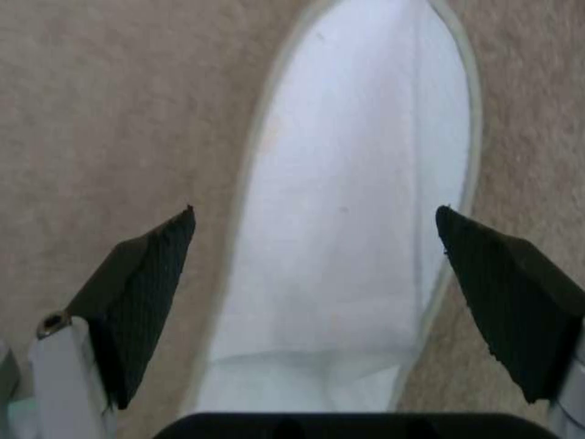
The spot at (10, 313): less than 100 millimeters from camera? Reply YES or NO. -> NO
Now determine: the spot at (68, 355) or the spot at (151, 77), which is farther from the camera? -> The spot at (151, 77)
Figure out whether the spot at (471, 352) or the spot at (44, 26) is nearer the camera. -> The spot at (471, 352)
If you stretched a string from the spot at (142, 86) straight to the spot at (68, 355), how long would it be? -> 138 millimeters
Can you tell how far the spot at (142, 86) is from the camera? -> 170 millimeters
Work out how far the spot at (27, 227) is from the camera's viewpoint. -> 167 millimeters
